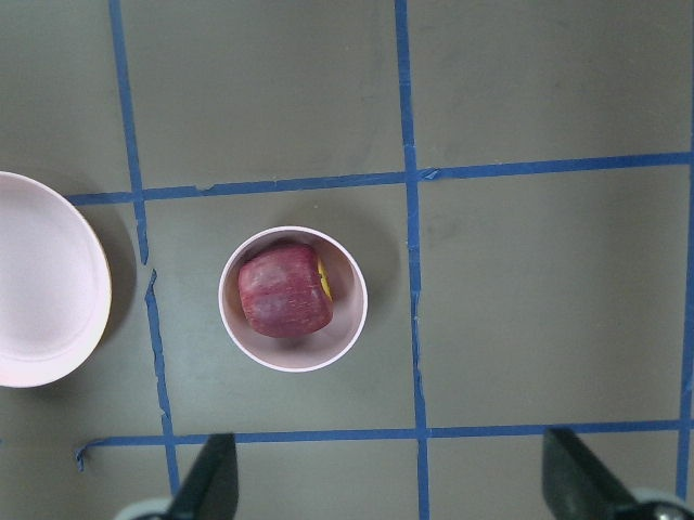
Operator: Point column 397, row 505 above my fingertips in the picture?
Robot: No
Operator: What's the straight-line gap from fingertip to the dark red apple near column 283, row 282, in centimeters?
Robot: Approximately 23.8 cm
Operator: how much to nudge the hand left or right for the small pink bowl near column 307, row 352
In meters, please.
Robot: Left: 0.050 m
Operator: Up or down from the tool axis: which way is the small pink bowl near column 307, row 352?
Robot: Down
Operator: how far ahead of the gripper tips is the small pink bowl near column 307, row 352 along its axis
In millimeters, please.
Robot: Approximately 265 mm
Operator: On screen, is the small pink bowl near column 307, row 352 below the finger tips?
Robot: No
